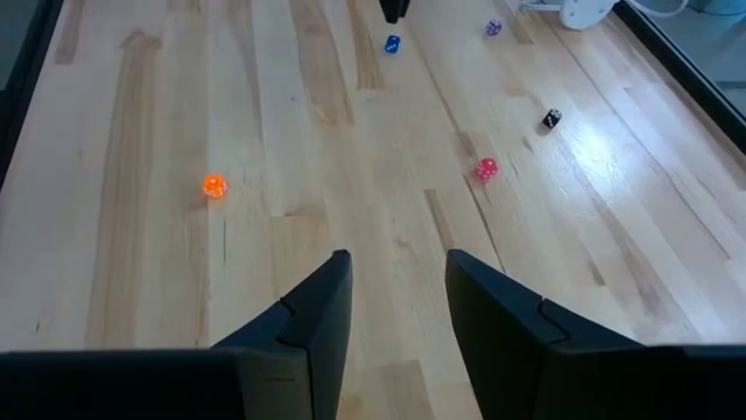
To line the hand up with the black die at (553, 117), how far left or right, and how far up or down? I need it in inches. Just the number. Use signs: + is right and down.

(+7, +0)

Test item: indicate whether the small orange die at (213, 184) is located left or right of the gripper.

left

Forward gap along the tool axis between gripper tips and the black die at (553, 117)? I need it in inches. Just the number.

12

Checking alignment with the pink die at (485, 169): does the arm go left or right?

right

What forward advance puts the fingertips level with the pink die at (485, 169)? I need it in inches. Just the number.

10

